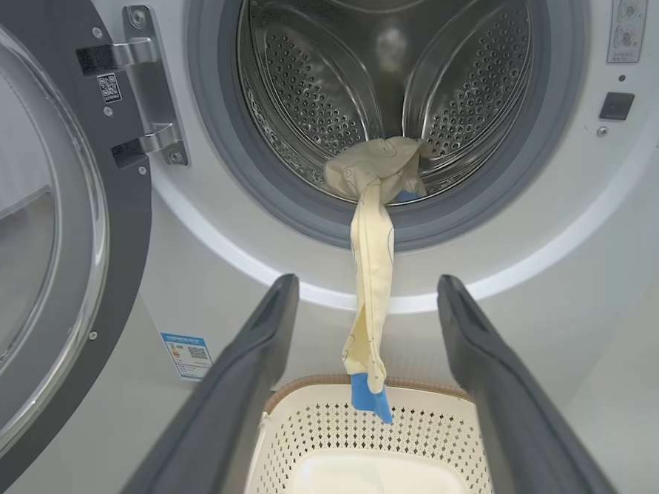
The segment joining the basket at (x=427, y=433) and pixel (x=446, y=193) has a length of 0.317 m.
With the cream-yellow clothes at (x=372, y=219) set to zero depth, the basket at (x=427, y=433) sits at 0.094 m.
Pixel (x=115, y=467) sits 0.525 m from the camera.
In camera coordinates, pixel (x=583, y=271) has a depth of 0.335 m.
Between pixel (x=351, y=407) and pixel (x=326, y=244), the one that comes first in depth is pixel (x=326, y=244).
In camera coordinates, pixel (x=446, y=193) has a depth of 0.378 m.
